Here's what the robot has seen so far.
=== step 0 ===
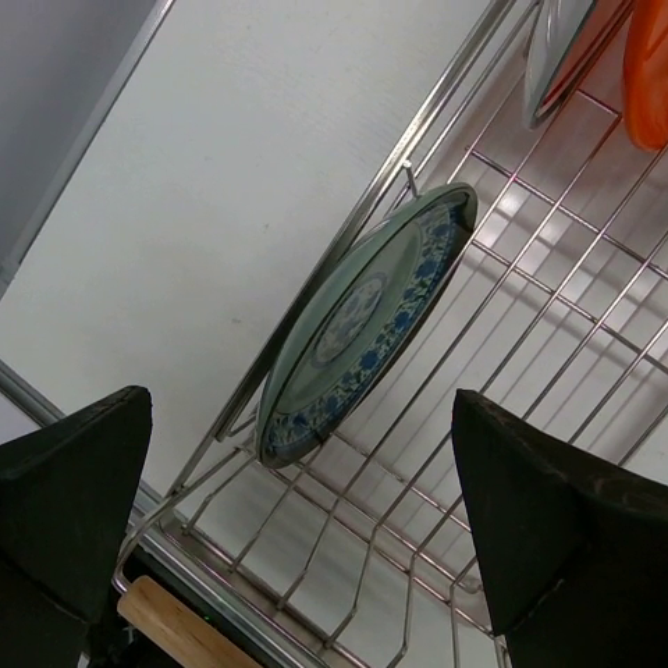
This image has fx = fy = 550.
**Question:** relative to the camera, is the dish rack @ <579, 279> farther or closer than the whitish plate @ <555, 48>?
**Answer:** farther

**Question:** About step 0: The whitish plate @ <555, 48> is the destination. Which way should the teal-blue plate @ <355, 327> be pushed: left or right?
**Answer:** right

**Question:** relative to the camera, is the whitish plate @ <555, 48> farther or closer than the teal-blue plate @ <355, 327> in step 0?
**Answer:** closer

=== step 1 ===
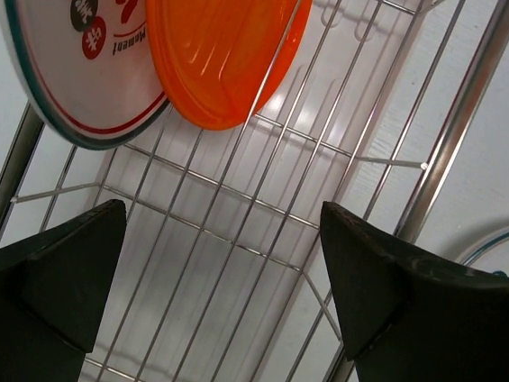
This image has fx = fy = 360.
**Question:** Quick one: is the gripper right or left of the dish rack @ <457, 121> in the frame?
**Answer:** left

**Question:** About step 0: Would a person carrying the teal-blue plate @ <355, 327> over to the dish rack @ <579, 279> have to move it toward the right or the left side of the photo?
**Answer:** right

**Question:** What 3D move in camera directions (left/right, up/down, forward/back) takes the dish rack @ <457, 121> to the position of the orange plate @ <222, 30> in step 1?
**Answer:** left: 0.104 m, up: 0.061 m and forward: 0.054 m

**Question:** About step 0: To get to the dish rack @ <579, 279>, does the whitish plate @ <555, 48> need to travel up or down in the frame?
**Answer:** down

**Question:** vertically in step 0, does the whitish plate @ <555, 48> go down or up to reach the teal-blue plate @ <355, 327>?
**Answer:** down

